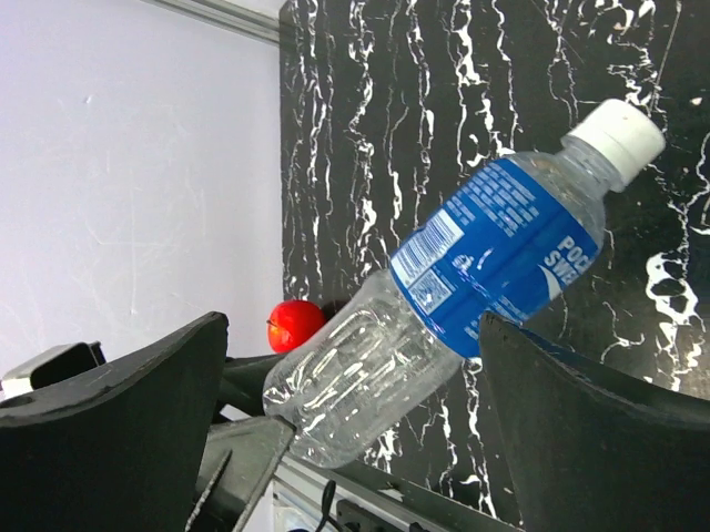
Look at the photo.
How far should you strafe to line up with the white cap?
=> 11 cm right
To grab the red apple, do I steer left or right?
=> Left
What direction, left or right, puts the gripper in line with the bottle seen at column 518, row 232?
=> Right
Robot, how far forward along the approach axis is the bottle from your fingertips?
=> Approx. 4 cm
